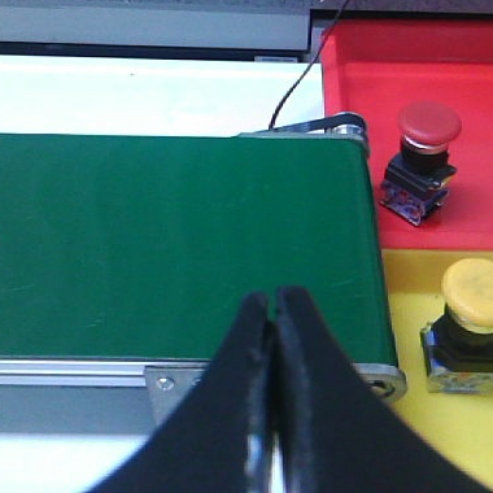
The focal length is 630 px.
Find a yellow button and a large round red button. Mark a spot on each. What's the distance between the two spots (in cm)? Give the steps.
Yellow button: pixel (481, 291), depth ≈ 29.4 cm
Large round red button: pixel (430, 123), depth ≈ 38.1 cm
Offset in the image plane ≈ 8.3 cm
Depth offset = 38.1 - 29.4 = 8.7 cm
Total distance = √(offset in the image plane² + depth offset²) = √(8.3² + 8.7²) = 12.0 cm
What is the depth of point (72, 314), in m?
0.294
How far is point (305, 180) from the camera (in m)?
0.359
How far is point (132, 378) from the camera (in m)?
0.282
